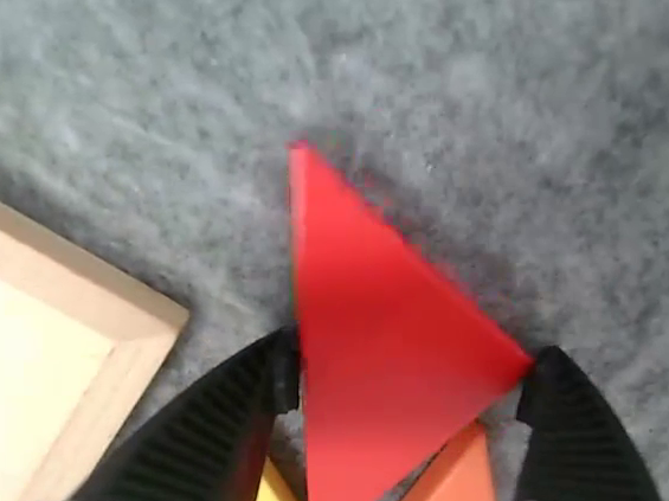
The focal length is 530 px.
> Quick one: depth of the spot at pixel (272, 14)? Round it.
Approximately 0.09 m
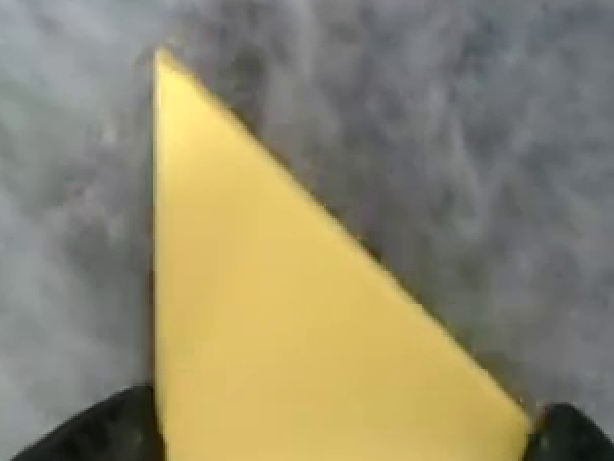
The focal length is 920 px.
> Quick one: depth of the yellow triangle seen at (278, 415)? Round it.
Approximately 0.11 m
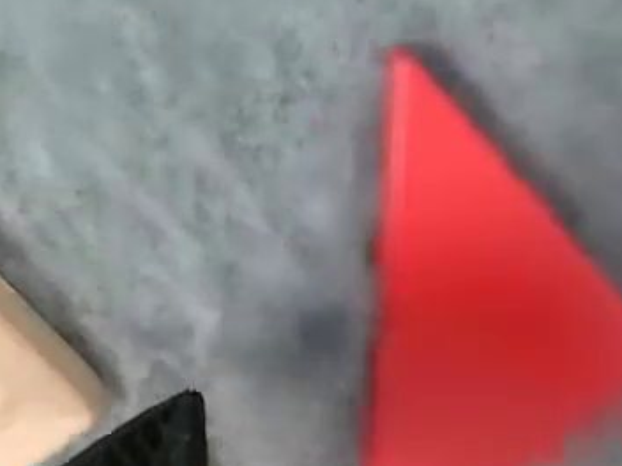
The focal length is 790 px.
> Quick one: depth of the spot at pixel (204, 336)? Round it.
Approximately 0.13 m
